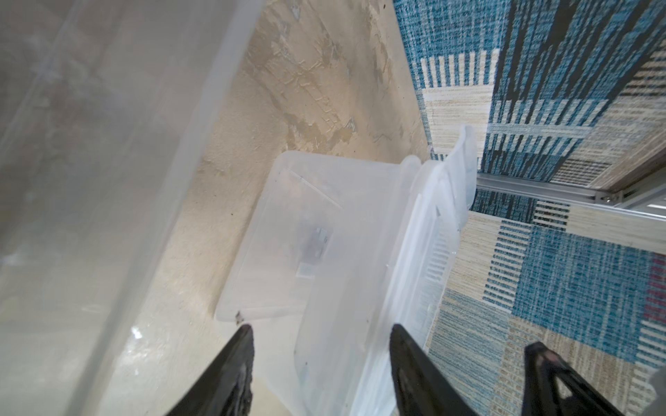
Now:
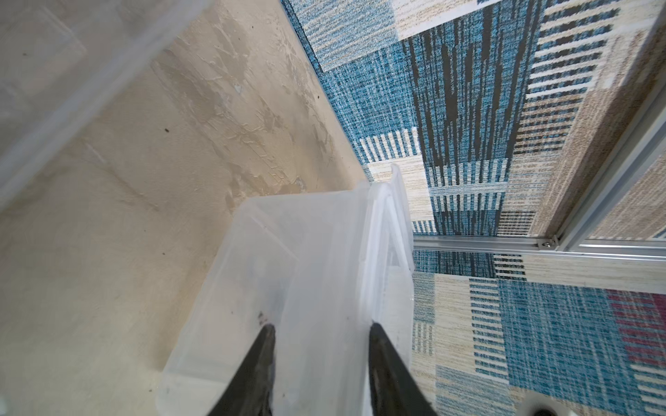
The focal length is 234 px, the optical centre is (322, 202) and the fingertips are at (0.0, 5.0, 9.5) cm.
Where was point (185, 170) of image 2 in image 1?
[245, 129]
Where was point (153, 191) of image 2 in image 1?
[219, 156]
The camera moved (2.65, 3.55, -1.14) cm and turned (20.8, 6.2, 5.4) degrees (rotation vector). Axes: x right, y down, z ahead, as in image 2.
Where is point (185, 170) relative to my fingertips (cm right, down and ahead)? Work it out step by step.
Same point in image 1: (245, 129)
Lens distortion: small
Without the rotation = (245, 129) rotated by (-20.8, -6.2, -5.4) degrees = (217, 224)
Parallax in y = 224 - 170 = 54 px
Pixels from centre = 224 - 202 = 22 px
Depth = (focal length * move down - pixels from centre * move ahead) / parallax = (234 * 3.55 - 22 * (-1.14)) / 54 = (830.7 - (-25.08)) / 54 = 855.78 / 54 = 15.8 cm
Right of the camera ≈ -9.2 cm
Down from the camera ≈ -2.0 cm
Offset = (right, down, depth) - fingertips = (-9.2, -2.0, 15.8) - (0.0, 5.0, 9.5) = (-9.2, -7.0, 6.3) cm
Between the fingers? no
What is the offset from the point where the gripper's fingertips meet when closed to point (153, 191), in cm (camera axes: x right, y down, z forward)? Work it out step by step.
Same point in image 1: (219, 156)
Lens distortion: small
Without the rotation = (219, 156) rotated by (-20.8, -6.2, -5.4) degrees = (187, 254)
Parallax in y = 254 - 191 = 63 px
Pixels from centre = 254 - 202 = 52 px
Depth = (focal length * move down - pixels from centre * move ahead) / parallax = (234 * 3.55 - 52 * (-1.14)) / 63 = (830.7 - (-59.28)) / 63 = 889.98 / 63 = 14.1 cm
Right of the camera = (x - centre x) * depth / focal length = (153 - 322) * 14.1 / 234 = -10.2 cm
Down from the camera = (y - centre y) * depth / focal length = (191 - 202) * 14.1 / 234 = -0.7 cm
Offset = (right, down, depth) - fingertips = (-10.2, -0.7, 14.1) - (0.0, 5.0, 9.5) = (-10.2, -5.7, 4.6) cm
Between the fingers? no
